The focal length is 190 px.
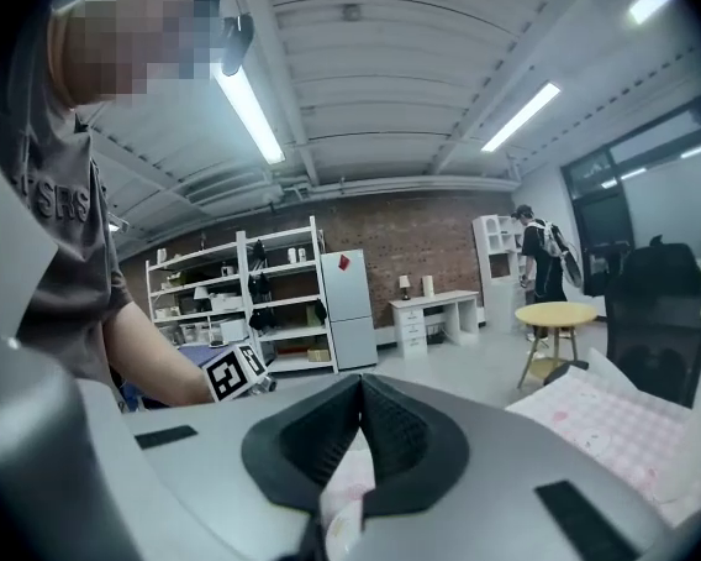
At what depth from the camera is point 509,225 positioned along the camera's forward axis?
8.447ft

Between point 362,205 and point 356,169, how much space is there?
586 mm

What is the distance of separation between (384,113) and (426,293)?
95.65 inches

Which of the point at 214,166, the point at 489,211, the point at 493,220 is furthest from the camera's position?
the point at 489,211

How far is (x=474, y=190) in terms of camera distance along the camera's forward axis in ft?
9.322

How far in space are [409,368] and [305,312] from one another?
5.493 ft

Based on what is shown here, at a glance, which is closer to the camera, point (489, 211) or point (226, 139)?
point (226, 139)

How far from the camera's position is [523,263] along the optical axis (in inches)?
100.24

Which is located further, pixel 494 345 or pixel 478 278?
pixel 478 278

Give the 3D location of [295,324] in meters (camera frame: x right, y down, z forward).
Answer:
(-0.827, 0.653, 2.714)

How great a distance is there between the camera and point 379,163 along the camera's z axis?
2605mm

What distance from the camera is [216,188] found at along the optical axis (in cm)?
221.2

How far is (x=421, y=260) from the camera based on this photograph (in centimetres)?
284.2

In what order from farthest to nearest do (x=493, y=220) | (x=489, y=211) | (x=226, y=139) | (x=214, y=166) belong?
(x=489, y=211) → (x=493, y=220) → (x=214, y=166) → (x=226, y=139)

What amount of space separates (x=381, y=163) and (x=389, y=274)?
68.93 inches

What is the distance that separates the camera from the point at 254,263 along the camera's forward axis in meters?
2.695

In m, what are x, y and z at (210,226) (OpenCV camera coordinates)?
(-2.555, -0.982, 2.935)

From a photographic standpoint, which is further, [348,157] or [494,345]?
[348,157]

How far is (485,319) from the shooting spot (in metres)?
2.725

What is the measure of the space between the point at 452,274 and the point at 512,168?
2.423m

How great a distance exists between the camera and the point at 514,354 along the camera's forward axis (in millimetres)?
1631

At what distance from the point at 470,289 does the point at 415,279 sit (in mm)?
1023

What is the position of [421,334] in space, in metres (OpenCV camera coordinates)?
(0.929, 0.707, 2.293)
